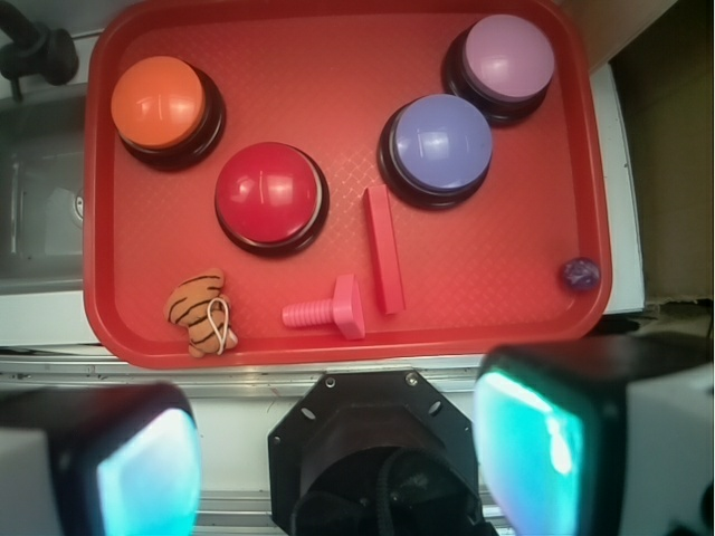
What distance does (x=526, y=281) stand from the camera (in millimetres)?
293

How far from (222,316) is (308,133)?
0.159 meters

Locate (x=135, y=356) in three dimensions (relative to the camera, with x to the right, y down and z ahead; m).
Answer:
(-0.155, 0.063, 0.274)

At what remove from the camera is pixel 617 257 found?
30.4cm

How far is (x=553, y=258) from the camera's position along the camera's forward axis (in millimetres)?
295

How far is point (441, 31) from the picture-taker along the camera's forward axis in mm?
302

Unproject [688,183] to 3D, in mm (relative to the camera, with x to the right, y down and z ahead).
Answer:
(277, -71, 264)

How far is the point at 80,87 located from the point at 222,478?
0.354 m

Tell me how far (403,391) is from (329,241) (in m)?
0.127

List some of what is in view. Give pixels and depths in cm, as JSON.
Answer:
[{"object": "red tray", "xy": [324, 78], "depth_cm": 29.9}, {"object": "lavender-blue button", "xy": [438, 142], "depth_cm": 26.4}, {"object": "red block", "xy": [383, 247], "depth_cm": 26.4}, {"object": "orange button", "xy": [162, 103], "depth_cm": 26.2}, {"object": "plush tiger", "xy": [201, 310], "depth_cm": 25.7}, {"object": "purple ball", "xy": [579, 273], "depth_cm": 28.0}]

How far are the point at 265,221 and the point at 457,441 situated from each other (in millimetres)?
211

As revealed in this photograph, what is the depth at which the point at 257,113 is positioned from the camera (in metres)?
0.297

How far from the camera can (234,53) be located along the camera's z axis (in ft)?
0.982

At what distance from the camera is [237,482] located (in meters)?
0.284

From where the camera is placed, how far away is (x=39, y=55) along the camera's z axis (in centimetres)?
27.7
